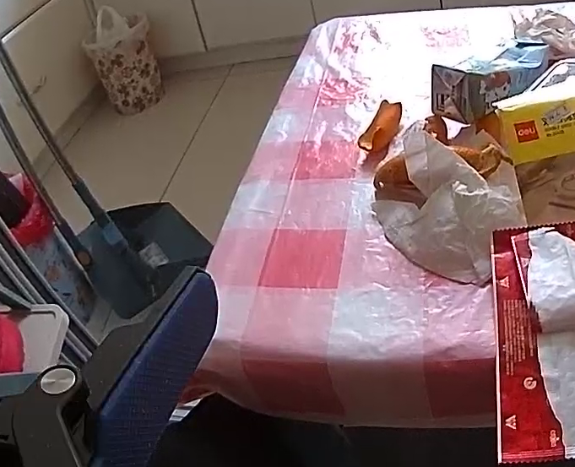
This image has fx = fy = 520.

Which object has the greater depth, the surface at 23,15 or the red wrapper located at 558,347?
The surface at 23,15
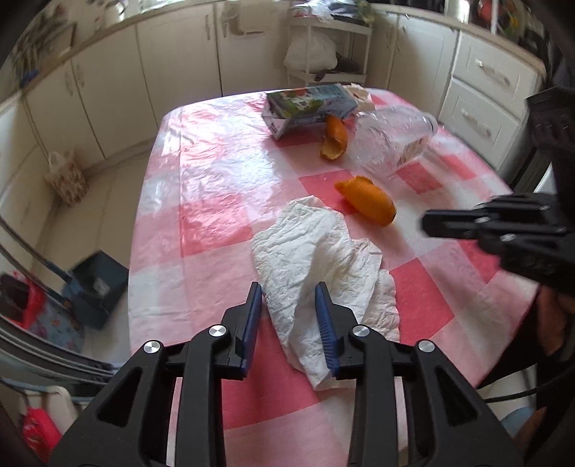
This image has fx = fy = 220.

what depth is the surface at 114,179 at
0.88m
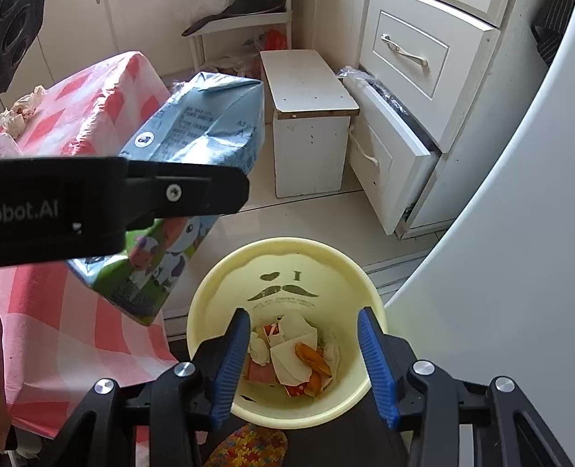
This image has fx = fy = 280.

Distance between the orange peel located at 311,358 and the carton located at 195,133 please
0.43m
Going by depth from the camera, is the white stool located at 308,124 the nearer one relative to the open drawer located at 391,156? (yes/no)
No
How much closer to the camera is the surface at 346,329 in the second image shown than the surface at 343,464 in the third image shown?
0.28m
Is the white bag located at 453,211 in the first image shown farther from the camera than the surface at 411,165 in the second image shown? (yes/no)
Yes
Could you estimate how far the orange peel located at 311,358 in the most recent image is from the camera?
0.45m
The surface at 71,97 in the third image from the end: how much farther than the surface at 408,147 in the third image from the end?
1.11m
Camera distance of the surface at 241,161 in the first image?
1.23m
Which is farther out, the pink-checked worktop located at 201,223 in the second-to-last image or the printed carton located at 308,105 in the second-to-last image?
The printed carton
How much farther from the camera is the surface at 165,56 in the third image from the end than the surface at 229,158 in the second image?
1.38m
